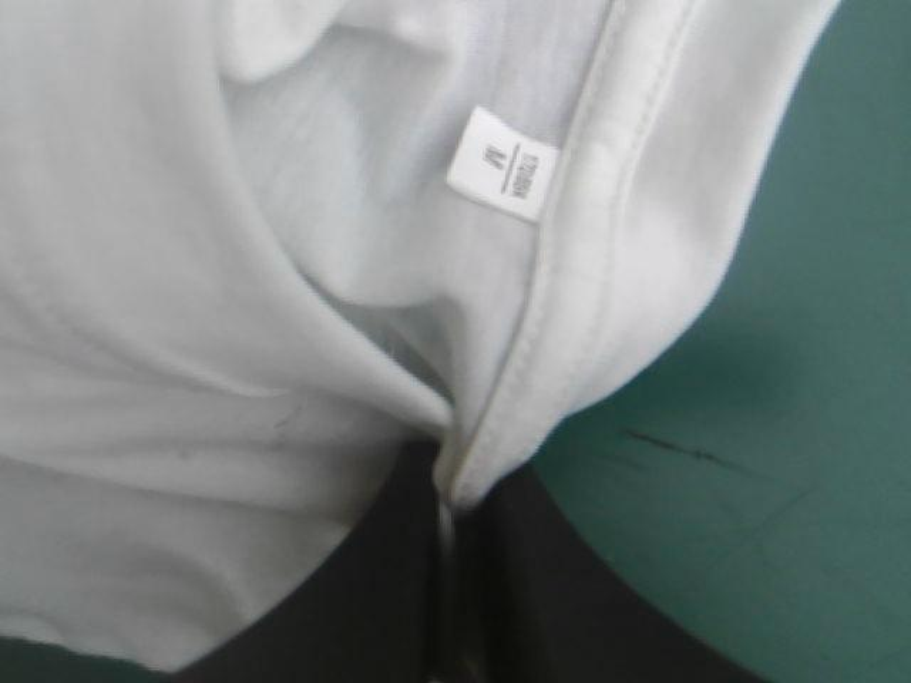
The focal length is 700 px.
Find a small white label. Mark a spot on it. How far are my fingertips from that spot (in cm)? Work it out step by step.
Where the fingertips would meet: pixel (461, 493), depth ≈ 12.2 cm
Small white label: pixel (506, 174), depth ≈ 9.1 cm
Ahead = object depth - fingertip depth = 9.1 - 12.2 = -3.1 cm
Right of the fingertips ≈ 0.5 cm
Down from the fingertips ≈ -5.0 cm
Distance = sqrt(ahead^2 + right^2 + down^2) = sqrt((-3.1)^2 + 0.5^2 + (-5.0)^2) = 5.9 cm
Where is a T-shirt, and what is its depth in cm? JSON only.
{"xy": [215, 285], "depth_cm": 9.0}
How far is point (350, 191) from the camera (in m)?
0.092
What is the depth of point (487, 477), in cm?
10.2
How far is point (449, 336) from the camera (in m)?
0.096
